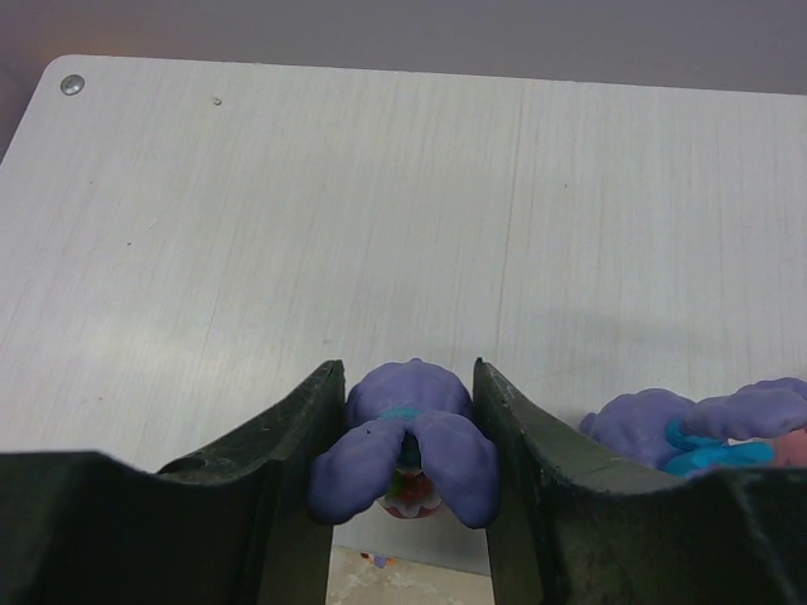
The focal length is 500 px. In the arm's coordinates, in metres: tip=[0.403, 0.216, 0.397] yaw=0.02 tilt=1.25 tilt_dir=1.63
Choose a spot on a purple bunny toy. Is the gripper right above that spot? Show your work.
Purple bunny toy: pixel (412, 453)
Spot straight below the gripper: (419, 391)
Offset right in the picture ≈ 0.005 m
Offset up in the picture ≈ -0.028 m
Picture right, in the arm's axes = (cos(yaw), sin(yaw)) = (cos(0.02), sin(0.02)) = (1.000, 0.020)
Picture up, in the arm's axes = (-sin(yaw), cos(yaw)) = (-0.020, 1.000)
Move = offset right * picture right + offset up * picture up = 0.005 * (1.000, 0.020) + (-0.028) * (-0.020, 1.000) = (0.006, -0.028) m
New position = tip + move = (0.403, 0.216) + (0.006, -0.028) = (0.409, 0.188) m
Length of the move = sqrt(0.006^2 + (-0.028)^2) = 0.029 m
Lined up (within 0.02 m)? 0.029 >= 0.02, so no
